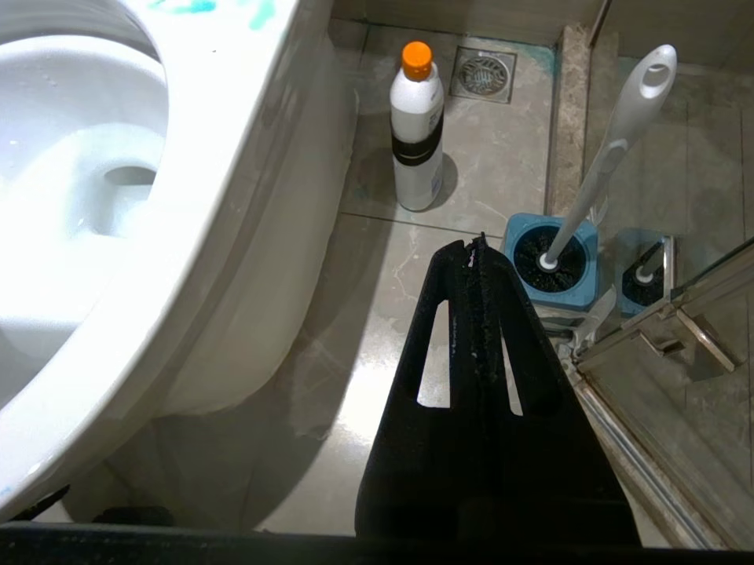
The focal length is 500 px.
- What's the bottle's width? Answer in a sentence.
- For the bottle, the width is 63 millimetres.
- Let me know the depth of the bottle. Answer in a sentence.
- The bottle lies at roughly 567 millimetres from the camera.
